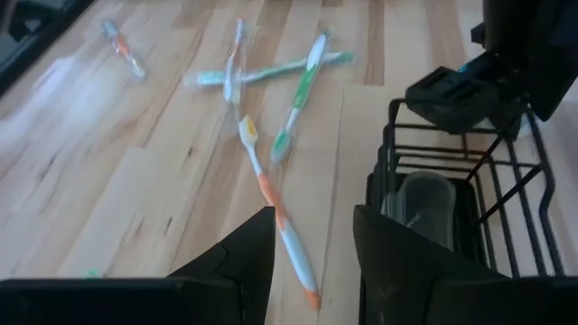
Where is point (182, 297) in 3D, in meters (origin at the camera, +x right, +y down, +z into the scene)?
(-0.013, 0.016, 0.035)

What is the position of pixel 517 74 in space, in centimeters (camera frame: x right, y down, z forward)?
(15.3, -6.2, 19.6)

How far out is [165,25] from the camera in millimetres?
436

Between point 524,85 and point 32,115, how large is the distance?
0.504 m

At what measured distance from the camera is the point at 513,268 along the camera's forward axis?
0.654 feet

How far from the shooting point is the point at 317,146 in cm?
28.3

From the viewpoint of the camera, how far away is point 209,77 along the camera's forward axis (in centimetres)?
34.5

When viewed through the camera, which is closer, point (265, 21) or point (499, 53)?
point (499, 53)

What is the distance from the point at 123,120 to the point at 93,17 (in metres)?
0.268

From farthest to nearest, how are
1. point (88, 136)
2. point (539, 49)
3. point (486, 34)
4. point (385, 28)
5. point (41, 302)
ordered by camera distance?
point (385, 28) → point (88, 136) → point (486, 34) → point (539, 49) → point (41, 302)

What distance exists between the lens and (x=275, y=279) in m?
0.221

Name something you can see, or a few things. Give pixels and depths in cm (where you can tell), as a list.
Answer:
- clear cup (417, 207)
- orange-and-white toothbrush (294, 249): 22.6 cm

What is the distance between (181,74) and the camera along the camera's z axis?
0.367 metres

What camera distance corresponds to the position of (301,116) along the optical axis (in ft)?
1.008

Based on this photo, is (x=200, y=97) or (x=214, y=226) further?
(x=200, y=97)

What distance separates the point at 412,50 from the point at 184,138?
0.281 m

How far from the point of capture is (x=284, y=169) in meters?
0.274

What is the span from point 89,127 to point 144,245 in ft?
0.581
